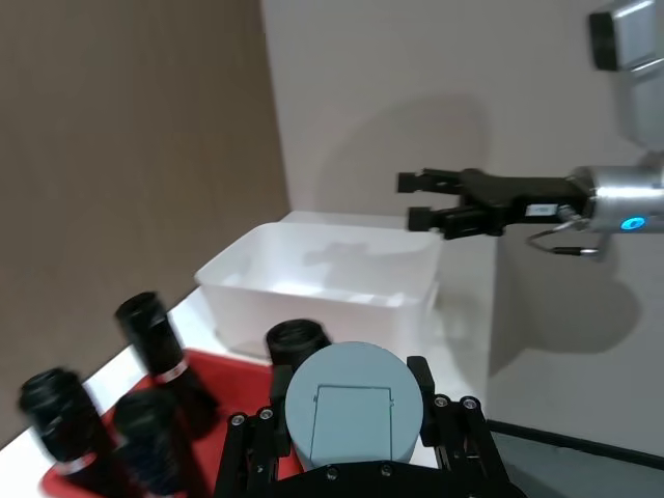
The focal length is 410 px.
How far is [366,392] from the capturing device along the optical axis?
6.11 inches

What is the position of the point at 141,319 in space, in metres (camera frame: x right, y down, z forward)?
(-0.172, 0.067, 0.363)

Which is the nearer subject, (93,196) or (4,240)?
(4,240)

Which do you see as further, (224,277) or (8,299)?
(224,277)

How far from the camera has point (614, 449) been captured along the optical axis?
3.388 ft

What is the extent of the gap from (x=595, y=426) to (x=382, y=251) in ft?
2.771

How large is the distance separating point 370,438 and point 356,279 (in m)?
0.505

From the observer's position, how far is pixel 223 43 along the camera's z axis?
0.741 meters

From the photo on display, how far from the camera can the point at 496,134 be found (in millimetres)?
794

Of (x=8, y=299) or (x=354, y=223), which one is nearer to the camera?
(x=8, y=299)

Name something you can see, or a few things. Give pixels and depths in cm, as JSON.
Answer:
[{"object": "grey-blue lid", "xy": [353, 408], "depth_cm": 15.2}]

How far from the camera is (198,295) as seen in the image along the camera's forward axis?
0.708 meters

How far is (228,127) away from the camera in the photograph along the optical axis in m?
0.776

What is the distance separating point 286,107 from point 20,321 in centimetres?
65.3

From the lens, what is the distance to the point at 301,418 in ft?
0.498

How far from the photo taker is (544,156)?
0.784 m

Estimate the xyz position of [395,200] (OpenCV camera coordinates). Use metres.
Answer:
(0.140, -0.097, 0.924)

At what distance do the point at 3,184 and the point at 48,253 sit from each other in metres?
0.090
